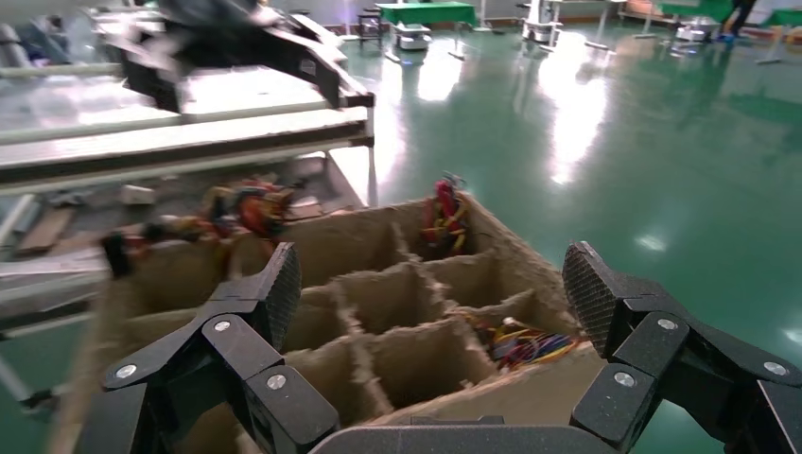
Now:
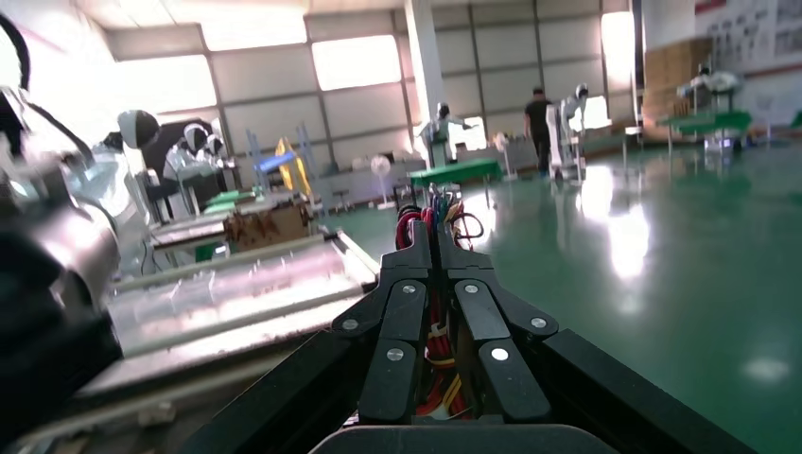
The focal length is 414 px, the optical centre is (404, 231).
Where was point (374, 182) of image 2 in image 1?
[337, 6]
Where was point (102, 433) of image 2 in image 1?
[88, 206]
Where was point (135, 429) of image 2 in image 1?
[119, 206]
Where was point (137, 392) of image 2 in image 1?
[144, 161]
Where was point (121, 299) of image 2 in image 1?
[96, 82]
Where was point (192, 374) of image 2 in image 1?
[192, 154]
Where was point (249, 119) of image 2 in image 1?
out of view
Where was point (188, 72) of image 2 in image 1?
out of view
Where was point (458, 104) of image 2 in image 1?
out of view
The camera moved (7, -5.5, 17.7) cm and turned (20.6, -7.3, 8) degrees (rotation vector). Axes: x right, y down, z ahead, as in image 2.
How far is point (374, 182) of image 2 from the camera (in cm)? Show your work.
In image 1: (337, 6)
Lens distortion: small
With the camera's turn undone = (337, 6) rotated by (-20.6, 7.3, -8) degrees = (378, 181)
Disparity in x = 378 − 374 = 4 px, too small to triangulate
Depth ≈ 816.7 cm
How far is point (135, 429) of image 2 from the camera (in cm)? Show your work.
In image 1: (119, 206)
Lens distortion: small
With the camera's turn undone = (119, 206) rotated by (-20.6, 7.3, -8) degrees = (187, 391)
Disparity in x = 187 − 135 = 52 px
Pixels from centre = 187 − 404 = -217 px
Depth = (focal length × move right − pixels from centre × move ahead) ÷ disparity = (414 × 7 − (-217) × 17.7) ÷ 52 = (2898 − (-3840.9)) ÷ 52 = 6738.9 ÷ 52 = 129.6 cm
